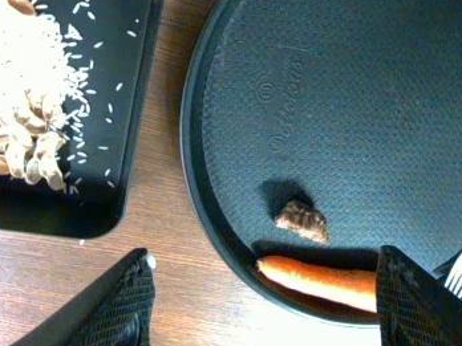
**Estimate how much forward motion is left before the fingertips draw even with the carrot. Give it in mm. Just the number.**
181

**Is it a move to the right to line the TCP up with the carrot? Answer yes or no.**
yes

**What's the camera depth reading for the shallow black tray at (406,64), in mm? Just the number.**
334

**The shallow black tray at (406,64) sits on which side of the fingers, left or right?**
right

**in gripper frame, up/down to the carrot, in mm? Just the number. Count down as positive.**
+204

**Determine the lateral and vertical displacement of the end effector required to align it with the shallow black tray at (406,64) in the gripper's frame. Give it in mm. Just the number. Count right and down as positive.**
+108, +38

